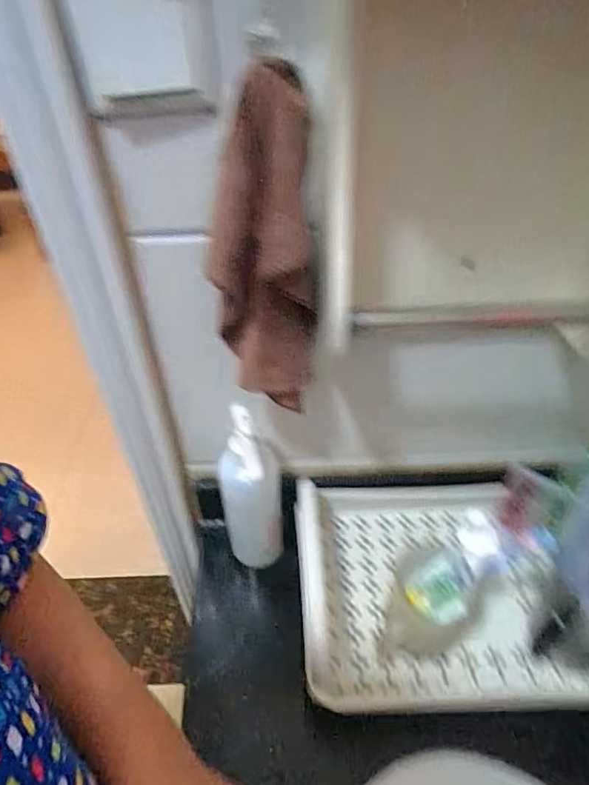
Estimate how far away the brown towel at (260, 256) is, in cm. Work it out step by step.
Opposite edges: (265, 59), (275, 404)
Physical size ~ 27.3 cm
Size in the image = sqrt((275 - 265)**2 + (404 - 59)**2) = 345 px
Focal length ~ 480 px
Depth = focal length * physical size / size in the image = 480 * 27.3 / 345 = 38.0 cm
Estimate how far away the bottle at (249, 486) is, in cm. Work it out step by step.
Opposite edges: (246, 407), (246, 566)
Physical size ~ 17.6 cm
Size in the image = 566 - 407 = 159 px
Depth = focal length * physical size / size in the image = 480 * 17.6 / 159 = 53.1 cm
